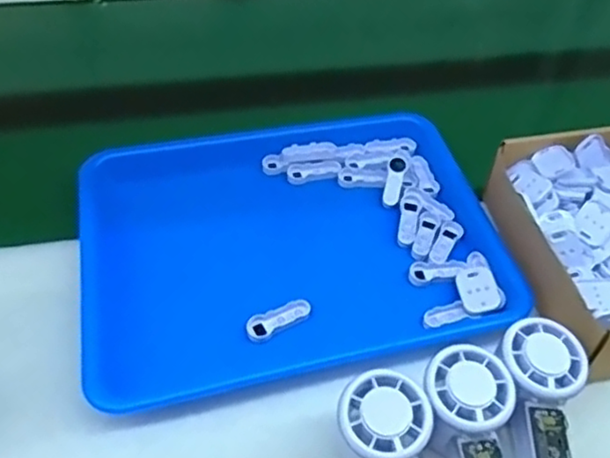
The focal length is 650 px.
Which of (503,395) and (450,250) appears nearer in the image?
(503,395)

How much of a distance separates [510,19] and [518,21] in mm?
16

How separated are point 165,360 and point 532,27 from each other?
0.79m

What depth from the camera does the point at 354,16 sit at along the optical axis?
90.0 cm

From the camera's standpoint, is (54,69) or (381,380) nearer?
(381,380)

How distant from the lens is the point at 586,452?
451 mm

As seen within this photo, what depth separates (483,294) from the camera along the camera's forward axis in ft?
1.69

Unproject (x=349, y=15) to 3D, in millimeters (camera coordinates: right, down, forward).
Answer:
(64, -304, 898)

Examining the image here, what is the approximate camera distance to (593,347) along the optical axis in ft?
1.48

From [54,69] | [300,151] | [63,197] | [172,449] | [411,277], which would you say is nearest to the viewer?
[172,449]

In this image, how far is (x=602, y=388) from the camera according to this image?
47.9 cm

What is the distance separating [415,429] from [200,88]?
0.48 meters

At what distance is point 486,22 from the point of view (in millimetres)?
969

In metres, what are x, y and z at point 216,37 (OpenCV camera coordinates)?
(-0.125, -0.271, 0.904)

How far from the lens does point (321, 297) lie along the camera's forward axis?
0.58 meters

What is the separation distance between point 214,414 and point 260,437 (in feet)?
0.12

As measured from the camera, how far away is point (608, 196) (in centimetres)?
54.2

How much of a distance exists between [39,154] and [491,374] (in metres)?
0.49

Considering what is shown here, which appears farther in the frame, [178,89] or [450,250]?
[178,89]

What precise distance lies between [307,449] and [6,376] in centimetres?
22.0

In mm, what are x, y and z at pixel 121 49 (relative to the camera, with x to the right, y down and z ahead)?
(-252, -246, 884)

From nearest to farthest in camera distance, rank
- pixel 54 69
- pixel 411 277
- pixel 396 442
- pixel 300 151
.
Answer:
pixel 396 442 → pixel 411 277 → pixel 300 151 → pixel 54 69

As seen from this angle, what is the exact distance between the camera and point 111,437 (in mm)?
455
